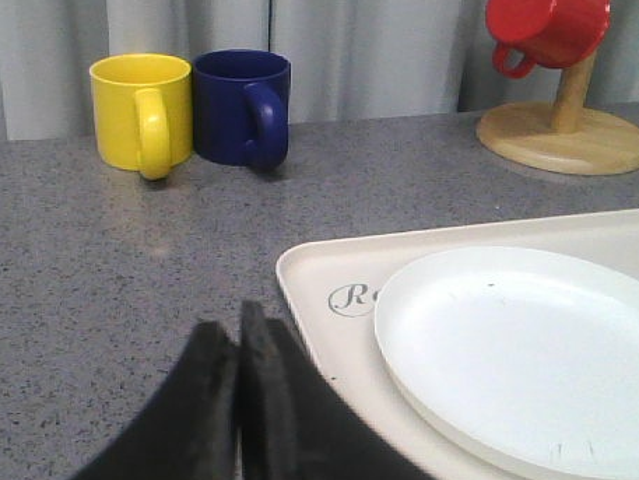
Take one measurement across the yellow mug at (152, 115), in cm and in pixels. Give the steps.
Actual size ≈ 8.3 cm
Opposite edges: (95, 117), (190, 115)
Size in pixels = √((190 - 95)² + (117 - 115)²) = 95 px
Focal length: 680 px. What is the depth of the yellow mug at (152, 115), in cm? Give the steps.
Distance from the camera = focal length · actual size / size in pixels = 680 · 8.3 / 95 = 59.4 cm
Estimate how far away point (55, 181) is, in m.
0.585
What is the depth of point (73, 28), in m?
0.642
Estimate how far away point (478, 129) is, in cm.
65.8
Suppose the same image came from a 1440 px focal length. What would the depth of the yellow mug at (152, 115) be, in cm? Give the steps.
Distance from the camera = focal length · actual size / size in pixels = 1440 · 8.3 / 95 = 125.8 cm
